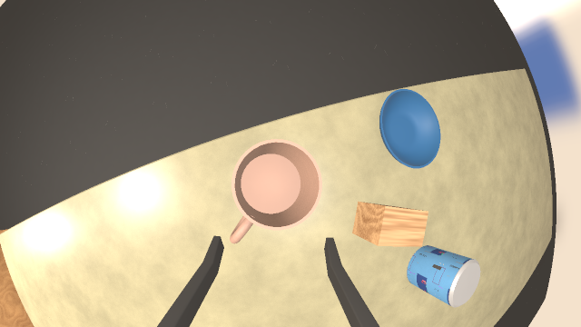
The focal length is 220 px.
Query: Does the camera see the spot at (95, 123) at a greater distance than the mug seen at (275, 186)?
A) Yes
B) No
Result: A
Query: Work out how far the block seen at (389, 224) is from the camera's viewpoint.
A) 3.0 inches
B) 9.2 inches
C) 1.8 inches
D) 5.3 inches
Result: B
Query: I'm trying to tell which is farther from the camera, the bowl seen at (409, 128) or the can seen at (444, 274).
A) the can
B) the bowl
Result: B
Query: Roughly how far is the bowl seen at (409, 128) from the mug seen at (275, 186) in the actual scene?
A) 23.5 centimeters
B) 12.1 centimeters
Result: A
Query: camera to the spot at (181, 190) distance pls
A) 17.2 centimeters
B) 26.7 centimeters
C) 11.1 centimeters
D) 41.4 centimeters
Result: B
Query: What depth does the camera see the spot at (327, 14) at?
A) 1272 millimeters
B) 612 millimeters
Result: A
